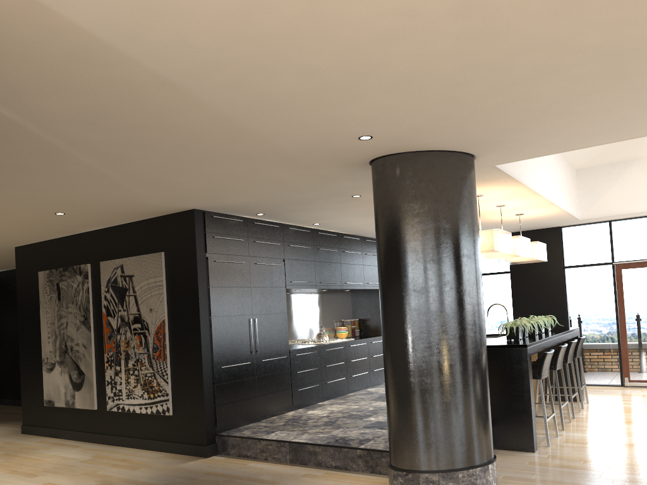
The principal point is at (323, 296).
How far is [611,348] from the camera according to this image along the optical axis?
925 centimetres

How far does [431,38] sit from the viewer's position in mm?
2561

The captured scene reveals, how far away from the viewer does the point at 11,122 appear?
10.8ft

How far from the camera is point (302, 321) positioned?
8.88 meters

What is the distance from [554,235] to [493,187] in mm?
4207

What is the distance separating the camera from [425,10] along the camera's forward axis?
2.32m

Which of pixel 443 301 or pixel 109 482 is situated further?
pixel 109 482

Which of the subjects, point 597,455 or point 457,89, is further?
point 597,455

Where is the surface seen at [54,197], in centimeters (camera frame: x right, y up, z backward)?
(-254, 93, -527)

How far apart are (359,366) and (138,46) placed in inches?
274

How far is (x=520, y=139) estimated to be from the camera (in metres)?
4.27

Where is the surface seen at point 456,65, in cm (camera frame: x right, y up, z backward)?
(68, 119, -287)

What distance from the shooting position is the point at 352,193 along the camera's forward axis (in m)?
5.87

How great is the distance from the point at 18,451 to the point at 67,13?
629 centimetres

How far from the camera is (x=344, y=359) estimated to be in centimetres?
854

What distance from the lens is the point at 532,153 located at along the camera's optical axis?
15.4 feet

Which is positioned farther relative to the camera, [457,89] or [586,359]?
[586,359]

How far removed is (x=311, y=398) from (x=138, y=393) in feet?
7.65

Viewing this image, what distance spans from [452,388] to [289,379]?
11.0 feet

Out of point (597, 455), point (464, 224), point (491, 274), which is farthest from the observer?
point (491, 274)

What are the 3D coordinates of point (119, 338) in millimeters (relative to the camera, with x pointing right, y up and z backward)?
(-2496, -526, -6832)

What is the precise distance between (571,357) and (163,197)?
530 centimetres

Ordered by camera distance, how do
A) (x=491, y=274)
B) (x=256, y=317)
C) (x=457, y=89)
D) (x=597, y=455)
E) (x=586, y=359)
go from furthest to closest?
(x=491, y=274) → (x=586, y=359) → (x=256, y=317) → (x=597, y=455) → (x=457, y=89)
